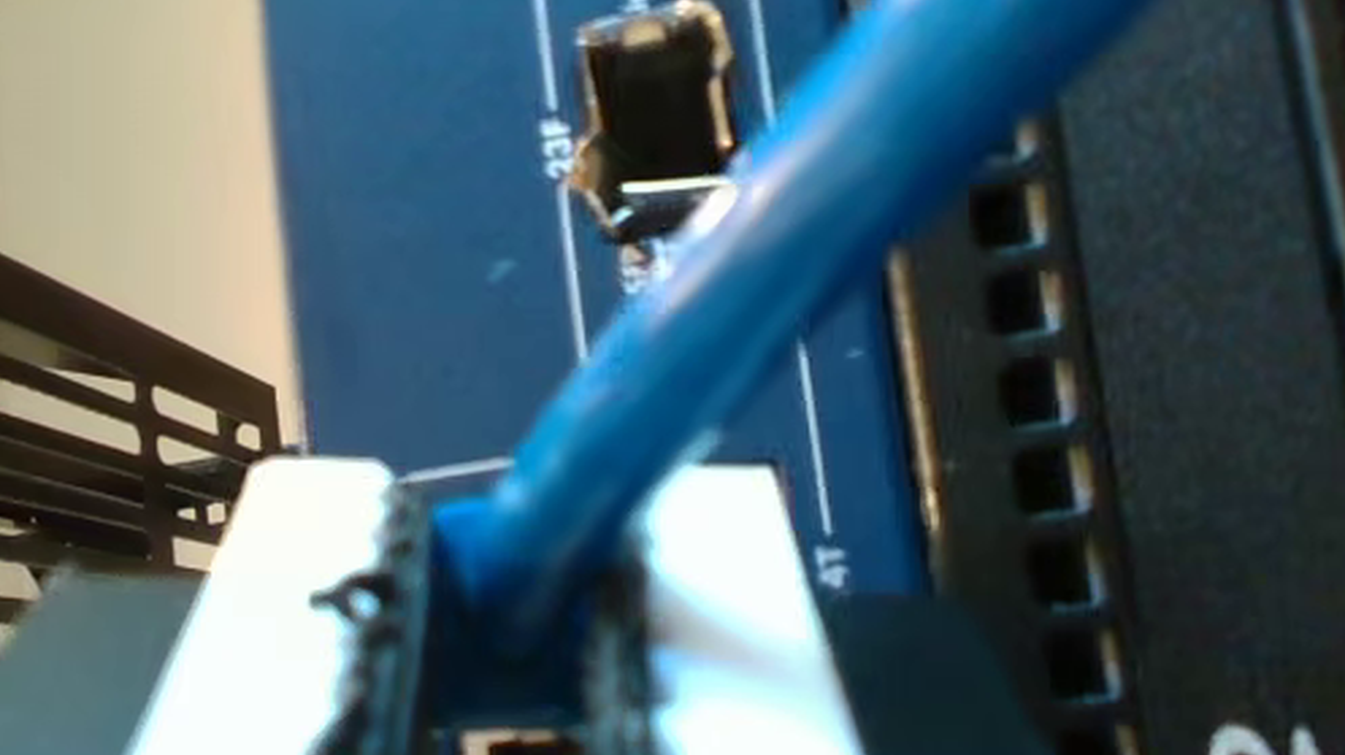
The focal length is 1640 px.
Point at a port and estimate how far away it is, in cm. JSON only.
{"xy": [658, 144], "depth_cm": 12.0}
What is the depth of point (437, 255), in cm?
12.3
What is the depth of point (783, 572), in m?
0.091
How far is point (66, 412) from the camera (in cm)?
41.9
